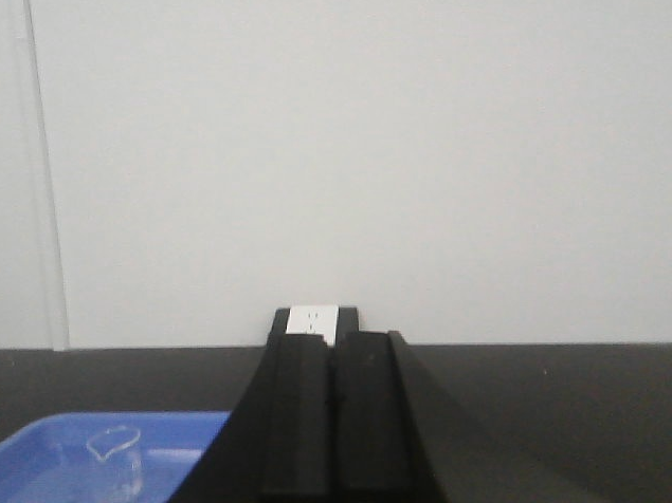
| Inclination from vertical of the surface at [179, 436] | 27° |
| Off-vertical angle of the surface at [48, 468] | 88° |
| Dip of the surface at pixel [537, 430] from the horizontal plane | 0° |
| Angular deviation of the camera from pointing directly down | 82° |
